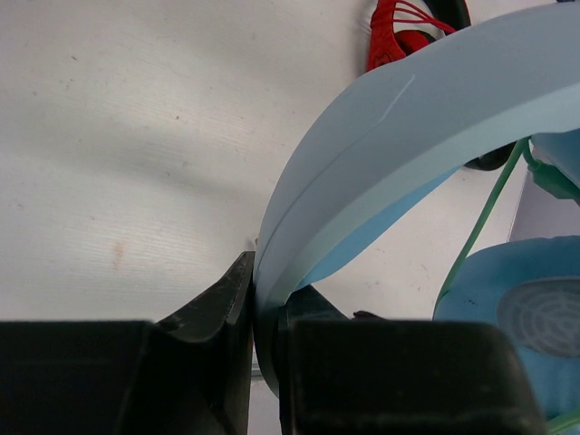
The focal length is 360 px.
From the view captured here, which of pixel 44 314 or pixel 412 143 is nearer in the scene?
pixel 412 143

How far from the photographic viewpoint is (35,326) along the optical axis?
0.036 meters

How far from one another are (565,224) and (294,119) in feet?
1.998

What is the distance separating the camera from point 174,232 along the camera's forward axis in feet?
1.199

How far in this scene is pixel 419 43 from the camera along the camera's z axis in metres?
0.383

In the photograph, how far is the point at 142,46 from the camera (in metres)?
0.318

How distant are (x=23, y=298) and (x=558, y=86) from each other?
38.3 cm

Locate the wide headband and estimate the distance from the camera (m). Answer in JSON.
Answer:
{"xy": [390, 127], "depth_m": 0.076}

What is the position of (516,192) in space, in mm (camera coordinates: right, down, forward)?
(451, -55, 682)

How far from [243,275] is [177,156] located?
27.2 centimetres

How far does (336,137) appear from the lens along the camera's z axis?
0.293 ft

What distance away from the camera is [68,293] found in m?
0.327

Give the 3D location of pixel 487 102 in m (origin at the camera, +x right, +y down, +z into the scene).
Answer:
(0.038, -0.022, 0.066)

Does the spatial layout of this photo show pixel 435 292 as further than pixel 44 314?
Yes

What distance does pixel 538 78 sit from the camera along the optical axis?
64mm

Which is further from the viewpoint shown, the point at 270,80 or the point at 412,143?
the point at 270,80

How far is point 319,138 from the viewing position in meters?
0.097

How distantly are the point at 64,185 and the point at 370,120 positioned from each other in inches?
12.25
